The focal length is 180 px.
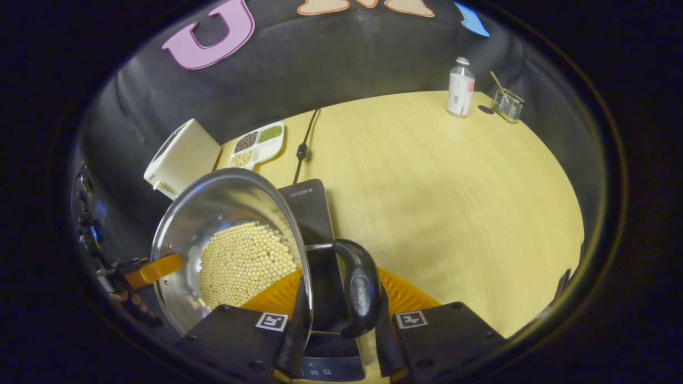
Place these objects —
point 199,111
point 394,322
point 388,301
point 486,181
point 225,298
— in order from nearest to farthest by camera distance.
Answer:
1. point 394,322
2. point 388,301
3. point 225,298
4. point 486,181
5. point 199,111

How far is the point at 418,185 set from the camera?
275 millimetres

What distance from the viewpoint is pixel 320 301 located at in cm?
15.3

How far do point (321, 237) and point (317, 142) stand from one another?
10.46 inches

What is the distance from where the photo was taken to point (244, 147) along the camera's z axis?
412 mm

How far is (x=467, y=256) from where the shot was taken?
7.61 inches

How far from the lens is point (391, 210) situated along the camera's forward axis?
0.262m

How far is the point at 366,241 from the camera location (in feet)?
0.799

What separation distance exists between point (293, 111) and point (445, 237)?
513 mm

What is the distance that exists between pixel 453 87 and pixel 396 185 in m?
0.323

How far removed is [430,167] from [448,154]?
0.197ft

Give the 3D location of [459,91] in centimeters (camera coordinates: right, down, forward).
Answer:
(27.8, -27.0, 28.0)

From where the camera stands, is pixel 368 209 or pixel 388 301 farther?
pixel 368 209

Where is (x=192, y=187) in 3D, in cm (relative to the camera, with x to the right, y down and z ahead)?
(-20.1, -0.8, 17.8)

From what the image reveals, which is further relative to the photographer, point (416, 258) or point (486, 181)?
point (486, 181)

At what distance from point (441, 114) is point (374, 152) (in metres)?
0.240

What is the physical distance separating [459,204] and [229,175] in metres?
0.327

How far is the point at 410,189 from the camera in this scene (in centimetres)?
27.5

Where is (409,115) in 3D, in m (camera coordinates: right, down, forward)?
(0.171, -0.217, 0.383)

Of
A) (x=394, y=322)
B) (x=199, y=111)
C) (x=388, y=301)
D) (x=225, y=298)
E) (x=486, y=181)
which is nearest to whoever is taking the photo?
(x=394, y=322)

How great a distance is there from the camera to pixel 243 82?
0.325 m

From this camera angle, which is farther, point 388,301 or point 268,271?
point 268,271

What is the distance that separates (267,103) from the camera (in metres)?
0.414
